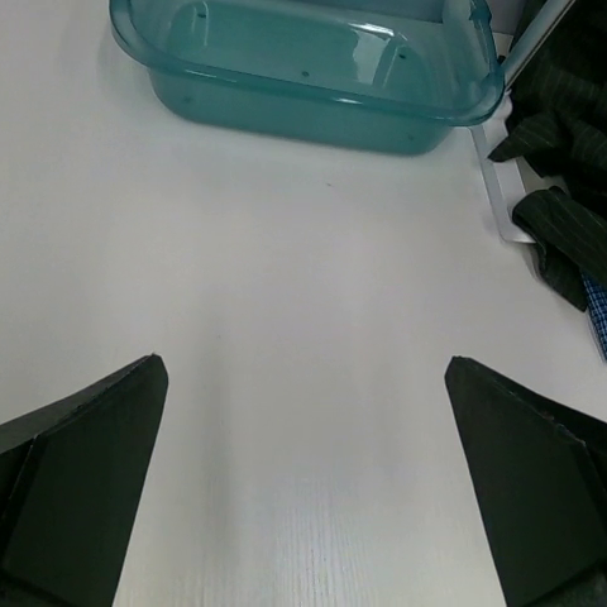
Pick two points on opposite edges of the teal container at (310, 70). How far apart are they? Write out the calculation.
Actual size ≈ 33.2 cm
Edges: (151, 77), (502, 77)
Size in pixels = 502 - 151 = 351 px
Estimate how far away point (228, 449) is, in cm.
35.7
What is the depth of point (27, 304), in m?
0.369
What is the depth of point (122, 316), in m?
0.381
